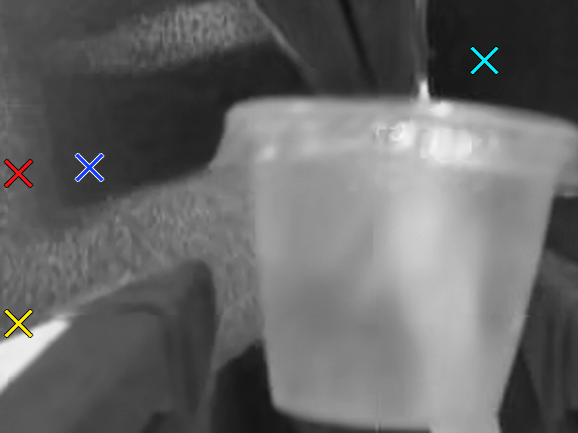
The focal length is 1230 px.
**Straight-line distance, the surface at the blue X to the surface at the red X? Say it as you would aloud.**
one centimetre

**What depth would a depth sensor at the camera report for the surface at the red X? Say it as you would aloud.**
nineteen centimetres

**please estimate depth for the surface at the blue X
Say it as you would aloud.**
eighteen centimetres

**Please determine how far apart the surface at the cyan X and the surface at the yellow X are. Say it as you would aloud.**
seven centimetres

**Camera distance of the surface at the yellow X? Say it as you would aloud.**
eighteen centimetres

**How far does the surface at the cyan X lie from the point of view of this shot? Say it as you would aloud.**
seventeen centimetres

